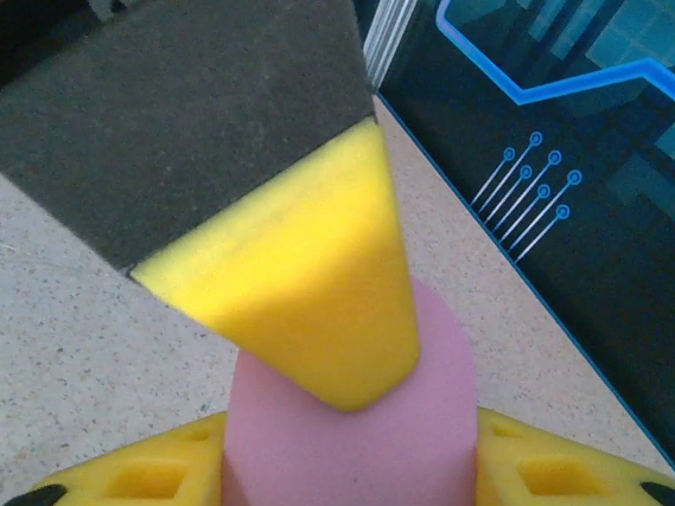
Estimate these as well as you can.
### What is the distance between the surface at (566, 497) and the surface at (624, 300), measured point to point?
The straight-line distance between the surface at (566, 497) and the surface at (624, 300) is 21.3 in.

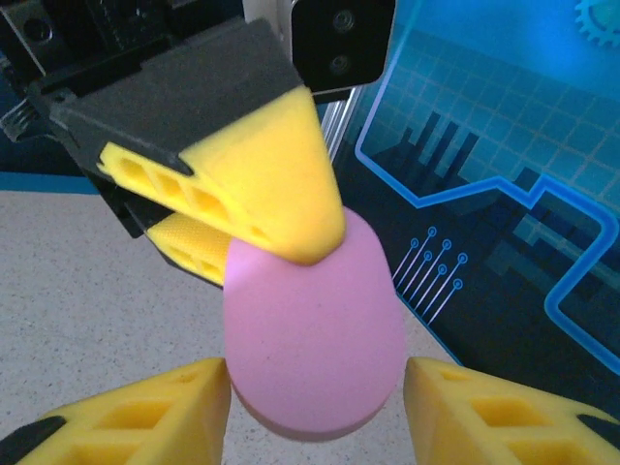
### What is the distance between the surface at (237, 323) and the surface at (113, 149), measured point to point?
The straight-line distance between the surface at (237, 323) and the surface at (113, 149) is 2.0 in.

